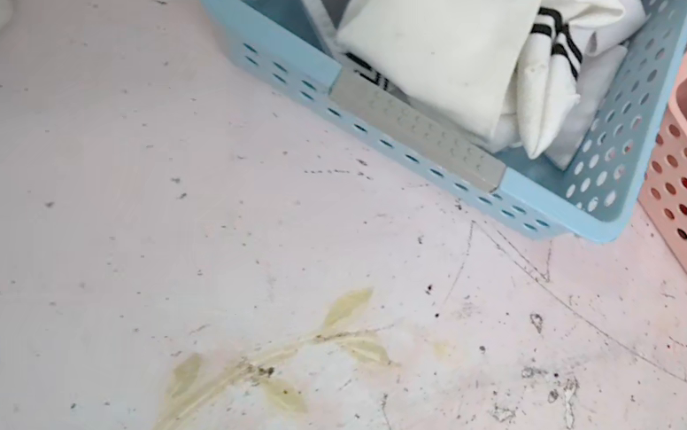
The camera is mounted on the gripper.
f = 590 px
How far from the camera would you say the spot at (x=250, y=223) is? Roughly is fine. -> About 32 centimetres.
whats closer to the camera the blue basket near (x=412, y=135) or the spot at (x=474, y=263) -> That's the blue basket near (x=412, y=135).
Find the depth of the spot at (x=381, y=64). Roughly is fine. -> The spot at (x=381, y=64) sits about 28 centimetres away.
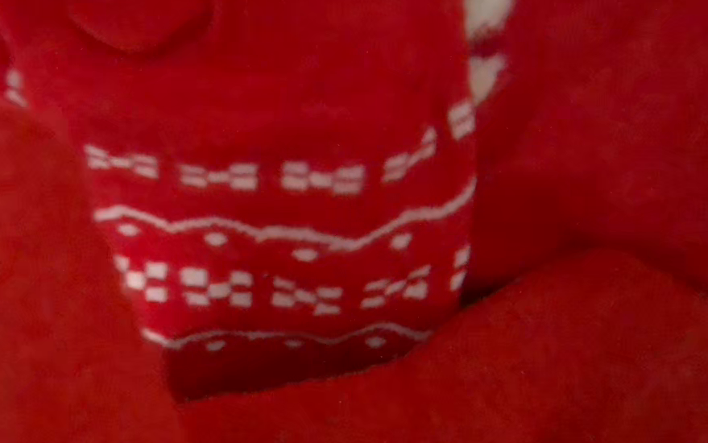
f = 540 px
How far from the camera would you say the spot at (x=133, y=183) is? Roughly is fine. -> About 9 centimetres.
whats closer to the camera the spot at (x=552, y=224) or the spot at (x=257, y=45) -> That's the spot at (x=257, y=45).
Find the depth of the spot at (x=496, y=245). Roughly is fine. -> The spot at (x=496, y=245) sits about 12 centimetres away.
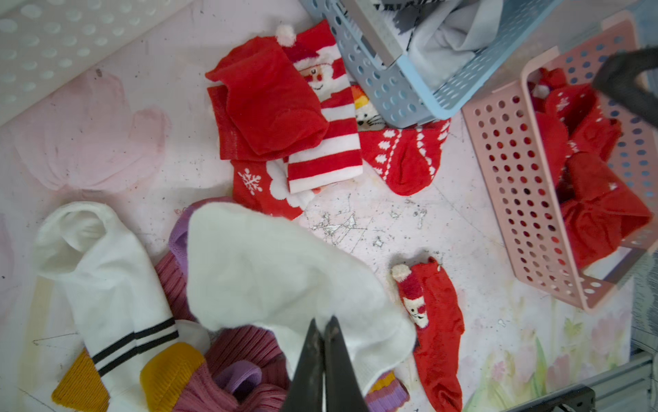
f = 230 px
How far from the camera would you say the pink basket near (x=516, y=178) is? Roughly is fine. -> About 28 centimetres.
whats closer to the camera the blue basket near (x=392, y=89) or the bench near (x=374, y=221) -> That's the blue basket.
Find the depth of the spot at (x=360, y=23). Roughly is fine. -> The spot at (x=360, y=23) sits about 18 centimetres away.
